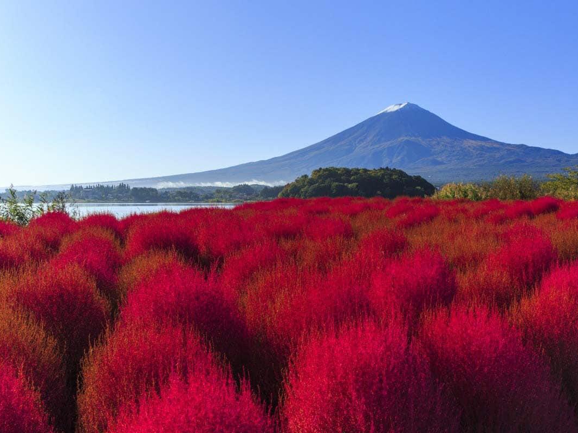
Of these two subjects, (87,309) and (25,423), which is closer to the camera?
(25,423)

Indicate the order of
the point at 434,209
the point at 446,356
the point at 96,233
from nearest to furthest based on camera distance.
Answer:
the point at 446,356
the point at 96,233
the point at 434,209

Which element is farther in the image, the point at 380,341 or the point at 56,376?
the point at 56,376

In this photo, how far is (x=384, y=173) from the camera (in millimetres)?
31571

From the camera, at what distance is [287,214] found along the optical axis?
997 cm

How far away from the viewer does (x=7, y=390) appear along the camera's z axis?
64.8 inches

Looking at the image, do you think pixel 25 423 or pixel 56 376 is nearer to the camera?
pixel 25 423

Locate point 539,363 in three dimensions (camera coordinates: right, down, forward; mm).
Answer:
(1412, 830, 2230)

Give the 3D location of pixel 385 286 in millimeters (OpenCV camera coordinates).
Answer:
(759, 548, 3131)

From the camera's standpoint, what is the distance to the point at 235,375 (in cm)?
243

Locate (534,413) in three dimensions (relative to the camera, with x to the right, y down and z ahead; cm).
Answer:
(114, 91, 182)

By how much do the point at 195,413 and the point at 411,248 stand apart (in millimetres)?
4790

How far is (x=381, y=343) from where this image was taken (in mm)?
1748

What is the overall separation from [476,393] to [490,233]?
5.23 metres

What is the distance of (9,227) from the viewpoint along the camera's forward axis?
7877 millimetres

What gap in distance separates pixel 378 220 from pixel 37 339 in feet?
25.1

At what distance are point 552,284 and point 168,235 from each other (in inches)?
198

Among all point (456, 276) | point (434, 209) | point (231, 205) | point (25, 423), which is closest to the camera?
point (25, 423)

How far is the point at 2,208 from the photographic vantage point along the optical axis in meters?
10.8

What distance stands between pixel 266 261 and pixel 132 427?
3226 millimetres

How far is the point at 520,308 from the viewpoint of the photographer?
3106 millimetres

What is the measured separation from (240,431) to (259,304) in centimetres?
164

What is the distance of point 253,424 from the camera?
140 centimetres
